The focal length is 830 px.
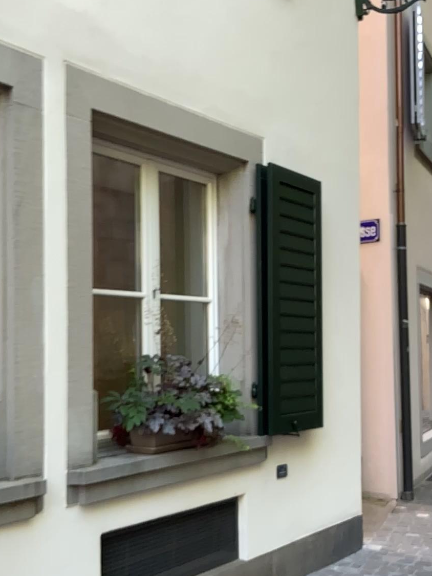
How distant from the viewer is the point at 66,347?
11.5 ft

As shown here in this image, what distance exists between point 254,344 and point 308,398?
54 cm

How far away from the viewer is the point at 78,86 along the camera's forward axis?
3.61 m

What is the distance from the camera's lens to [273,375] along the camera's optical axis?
4563 millimetres

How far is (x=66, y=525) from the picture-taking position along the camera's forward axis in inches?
135

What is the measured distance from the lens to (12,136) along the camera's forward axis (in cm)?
336

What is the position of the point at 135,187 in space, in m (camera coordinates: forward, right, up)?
(4.15, -0.39, 0.50)

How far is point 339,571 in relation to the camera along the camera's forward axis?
4.85 metres

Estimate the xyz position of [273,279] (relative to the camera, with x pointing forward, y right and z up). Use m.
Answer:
(4.61, 0.32, 0.05)

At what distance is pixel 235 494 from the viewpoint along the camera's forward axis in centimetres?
442

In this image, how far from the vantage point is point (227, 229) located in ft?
15.2

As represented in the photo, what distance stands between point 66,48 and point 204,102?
3.17 feet

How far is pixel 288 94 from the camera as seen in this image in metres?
5.03

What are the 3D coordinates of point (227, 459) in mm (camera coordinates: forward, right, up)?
(4187, 58, -876)

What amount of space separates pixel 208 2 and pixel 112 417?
2193mm
